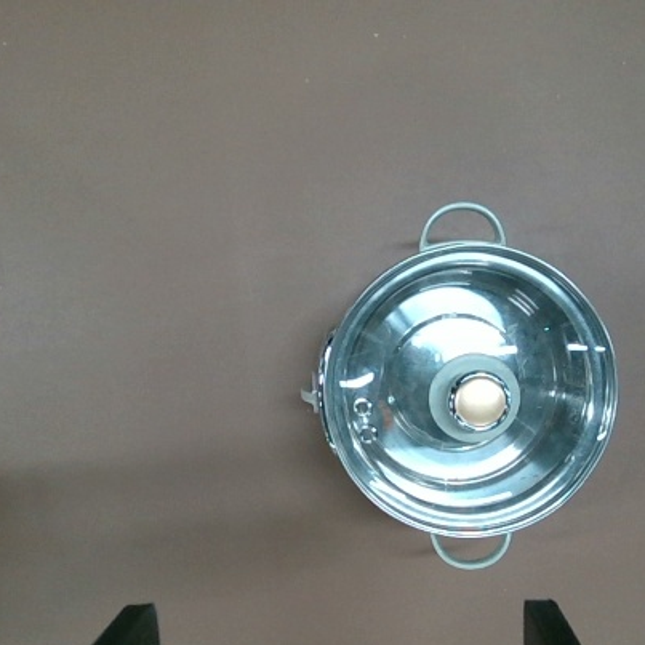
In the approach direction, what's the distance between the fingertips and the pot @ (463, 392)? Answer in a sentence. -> The fingertips would come level with the pot @ (463, 392) after a forward move of 11.9 inches.
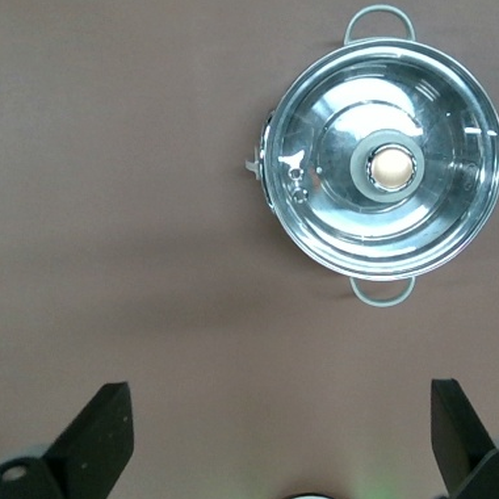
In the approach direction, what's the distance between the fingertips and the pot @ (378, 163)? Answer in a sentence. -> The fingertips would come level with the pot @ (378, 163) after a forward move of 12.1 inches.
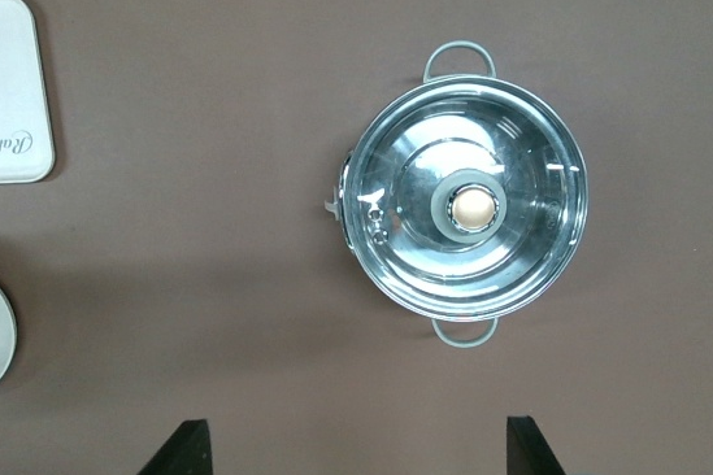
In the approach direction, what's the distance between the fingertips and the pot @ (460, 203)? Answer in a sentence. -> The fingertips would come level with the pot @ (460, 203) after a forward move of 11.5 inches.
